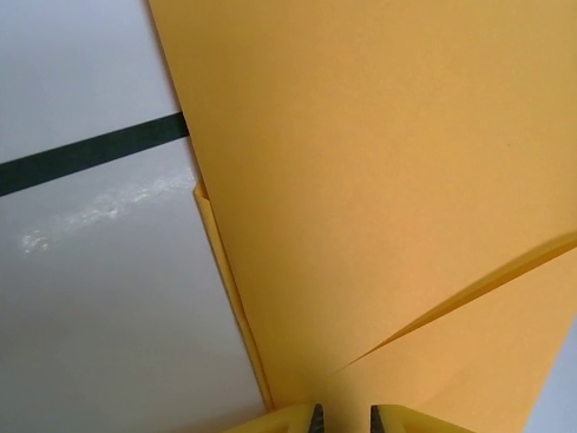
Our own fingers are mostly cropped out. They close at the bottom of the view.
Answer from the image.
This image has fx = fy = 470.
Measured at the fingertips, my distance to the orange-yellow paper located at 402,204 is 1.8 inches.
